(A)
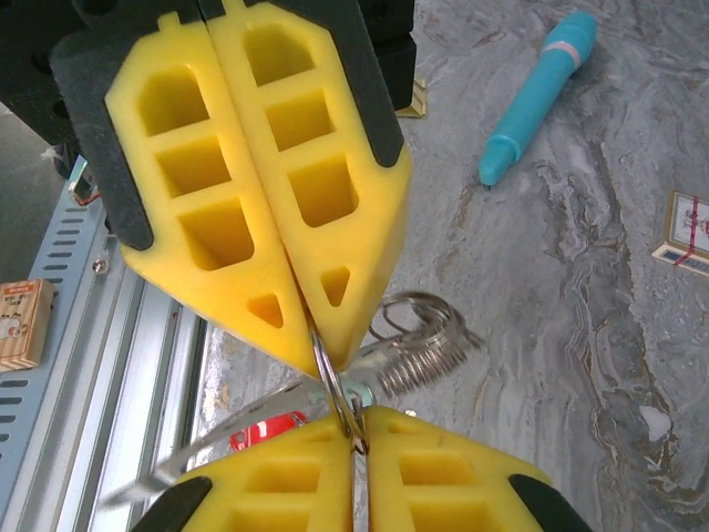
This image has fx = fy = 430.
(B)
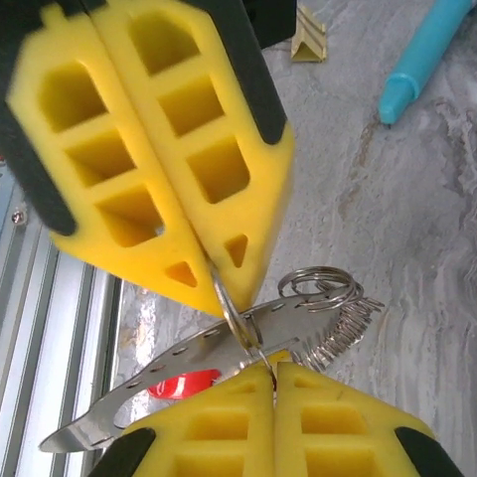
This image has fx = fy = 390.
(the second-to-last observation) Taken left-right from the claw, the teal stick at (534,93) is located sixteen centimetres to the right.
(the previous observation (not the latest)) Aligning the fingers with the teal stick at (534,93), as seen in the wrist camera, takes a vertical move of five centimetres up.
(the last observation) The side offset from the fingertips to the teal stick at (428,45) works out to fourteen centimetres to the right.
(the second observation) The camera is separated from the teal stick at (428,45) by thirty-four centimetres.
